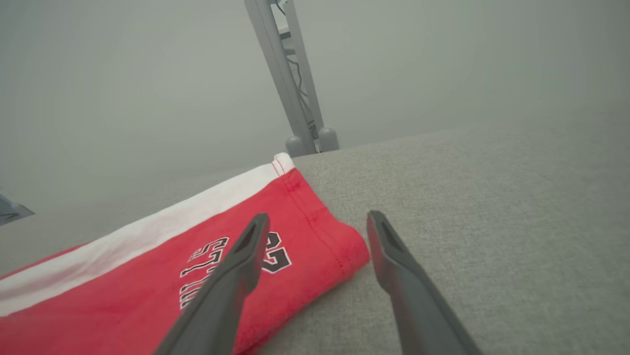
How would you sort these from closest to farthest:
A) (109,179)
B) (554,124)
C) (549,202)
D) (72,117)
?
(549,202)
(554,124)
(72,117)
(109,179)

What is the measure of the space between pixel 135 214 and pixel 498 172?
1.026 feet

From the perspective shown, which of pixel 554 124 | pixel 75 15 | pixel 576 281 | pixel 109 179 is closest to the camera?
pixel 576 281

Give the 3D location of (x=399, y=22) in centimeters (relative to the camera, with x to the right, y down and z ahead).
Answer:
(13.8, -28.4, 38.5)

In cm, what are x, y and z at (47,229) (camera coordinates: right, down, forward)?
(-32.7, 3.8, 28.3)

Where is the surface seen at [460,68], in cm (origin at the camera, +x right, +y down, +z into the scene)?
(26.1, -23.1, 42.5)

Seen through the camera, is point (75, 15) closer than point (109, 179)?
Yes

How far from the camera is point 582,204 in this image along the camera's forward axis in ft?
0.40

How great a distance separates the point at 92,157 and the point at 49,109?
14.5 centimetres

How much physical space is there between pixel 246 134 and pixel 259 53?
0.18 meters

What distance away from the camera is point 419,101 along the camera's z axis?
478mm

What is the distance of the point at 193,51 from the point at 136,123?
0.823ft

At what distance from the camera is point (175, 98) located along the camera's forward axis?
1.676ft

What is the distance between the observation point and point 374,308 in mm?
114

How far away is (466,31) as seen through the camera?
382 mm

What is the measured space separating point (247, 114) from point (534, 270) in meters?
0.53

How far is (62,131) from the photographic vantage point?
1.950ft

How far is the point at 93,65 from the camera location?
469 millimetres

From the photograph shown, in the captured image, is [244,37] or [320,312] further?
[244,37]

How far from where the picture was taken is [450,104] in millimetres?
475

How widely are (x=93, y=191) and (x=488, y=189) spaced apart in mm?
941

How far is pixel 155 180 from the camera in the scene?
0.69 m
